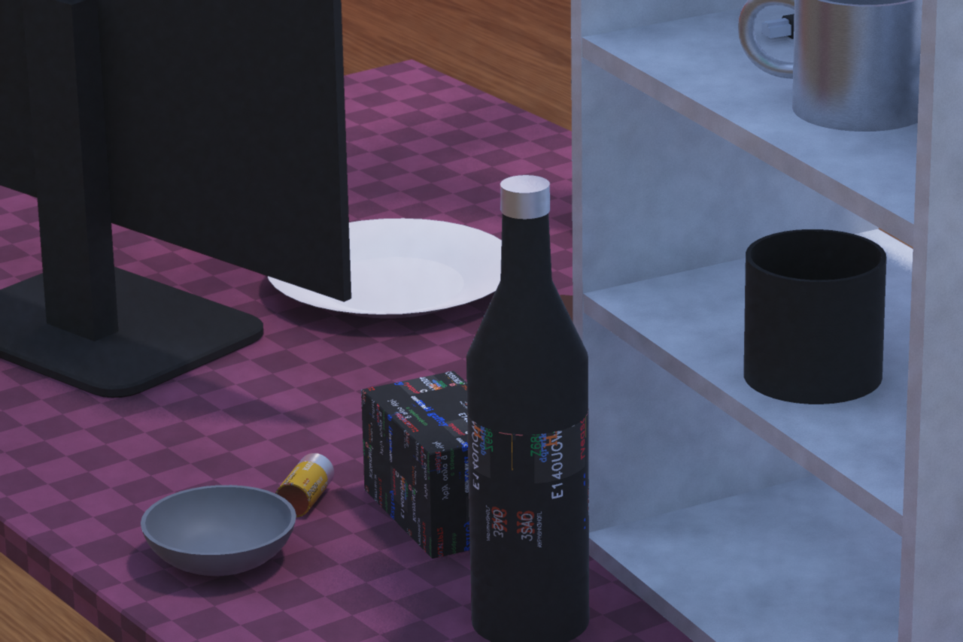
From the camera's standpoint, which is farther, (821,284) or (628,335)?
(628,335)

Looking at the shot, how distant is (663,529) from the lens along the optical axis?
7.235ft

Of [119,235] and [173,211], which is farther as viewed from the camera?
[119,235]

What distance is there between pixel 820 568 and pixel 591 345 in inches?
8.23

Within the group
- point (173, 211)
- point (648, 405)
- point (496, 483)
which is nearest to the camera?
point (496, 483)

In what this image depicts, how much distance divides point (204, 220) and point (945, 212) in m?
0.815

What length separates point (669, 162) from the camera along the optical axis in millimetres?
2128

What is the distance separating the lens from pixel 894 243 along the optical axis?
2.202m

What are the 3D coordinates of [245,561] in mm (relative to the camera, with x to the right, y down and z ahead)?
(-155, 158, 2155)

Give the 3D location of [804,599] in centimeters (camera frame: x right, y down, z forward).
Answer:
(20.8, 17.9, 211.1)

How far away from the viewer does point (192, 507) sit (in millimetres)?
2233

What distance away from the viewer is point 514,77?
5440 mm

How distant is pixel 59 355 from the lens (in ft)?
8.191

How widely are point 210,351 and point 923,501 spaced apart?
82.3cm

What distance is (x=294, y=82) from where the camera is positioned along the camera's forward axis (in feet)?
7.601

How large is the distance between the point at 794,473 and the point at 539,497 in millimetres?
288

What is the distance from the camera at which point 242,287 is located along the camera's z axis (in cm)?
263.9
